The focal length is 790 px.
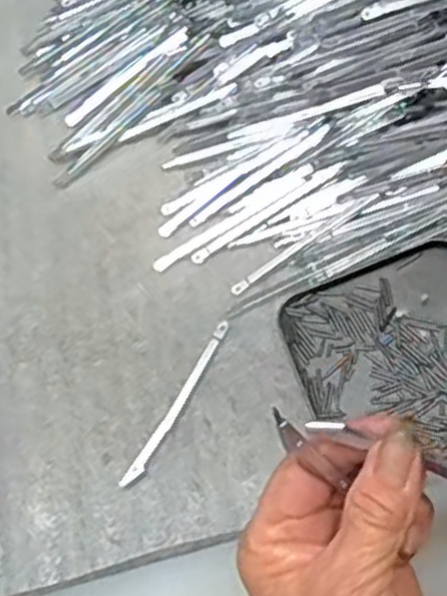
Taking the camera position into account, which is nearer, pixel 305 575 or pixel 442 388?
pixel 305 575

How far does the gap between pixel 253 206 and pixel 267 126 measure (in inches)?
1.82

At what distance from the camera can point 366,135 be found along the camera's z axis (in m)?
0.407

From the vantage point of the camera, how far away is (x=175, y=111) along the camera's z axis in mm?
452

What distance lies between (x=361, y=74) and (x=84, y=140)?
0.164 meters

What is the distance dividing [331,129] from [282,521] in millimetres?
217

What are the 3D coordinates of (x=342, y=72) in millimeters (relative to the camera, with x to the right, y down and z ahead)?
(63, -120, 407)

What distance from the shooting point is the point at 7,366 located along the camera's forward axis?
40.3 cm

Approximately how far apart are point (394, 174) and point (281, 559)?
21.7cm

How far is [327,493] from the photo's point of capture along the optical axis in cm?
27.9

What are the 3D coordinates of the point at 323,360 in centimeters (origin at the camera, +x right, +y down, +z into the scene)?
(4.9, 3.0, 38.4)

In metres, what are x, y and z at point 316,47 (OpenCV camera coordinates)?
(0.050, -0.135, 0.412)

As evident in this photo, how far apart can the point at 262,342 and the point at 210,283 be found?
0.141 ft

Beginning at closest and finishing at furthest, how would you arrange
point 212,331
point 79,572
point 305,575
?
point 305,575
point 79,572
point 212,331

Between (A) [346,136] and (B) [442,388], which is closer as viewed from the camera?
(B) [442,388]

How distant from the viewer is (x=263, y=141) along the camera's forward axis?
425 mm

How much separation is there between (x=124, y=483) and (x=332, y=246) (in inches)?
5.98

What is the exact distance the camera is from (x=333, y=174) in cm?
40.6

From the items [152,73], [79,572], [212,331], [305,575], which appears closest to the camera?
[305,575]

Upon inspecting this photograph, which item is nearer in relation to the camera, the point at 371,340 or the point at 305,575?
the point at 305,575

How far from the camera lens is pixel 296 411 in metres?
0.377

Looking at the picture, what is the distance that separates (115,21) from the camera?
0.475 metres

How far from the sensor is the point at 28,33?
1.648 feet
